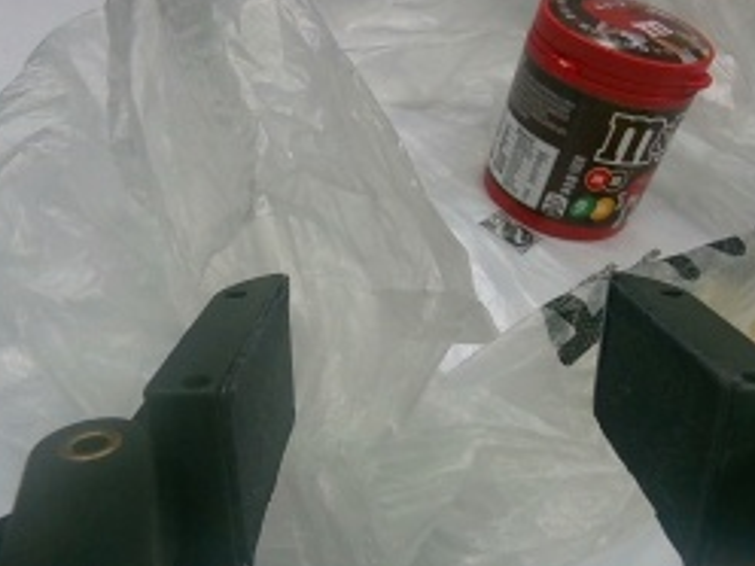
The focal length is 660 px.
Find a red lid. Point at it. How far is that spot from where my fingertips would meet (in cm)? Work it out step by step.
Where the fingertips would meet: at (464, 355), depth ≈ 11.2 cm
Red lid: at (625, 41), depth ≈ 21.9 cm
Ahead = object depth - fingertip depth = 21.9 - 11.2 = 10.7 cm
Right of the fingertips ≈ 6.3 cm
Down from the fingertips ≈ -10.3 cm
Total distance = sqrt(ahead^2 + right^2 + down^2) = sqrt(10.7^2 + 6.3^2 + (-10.3)^2) = 16.1 cm
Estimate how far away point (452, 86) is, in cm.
31.5
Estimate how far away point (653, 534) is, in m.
0.18
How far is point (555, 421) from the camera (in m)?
0.14
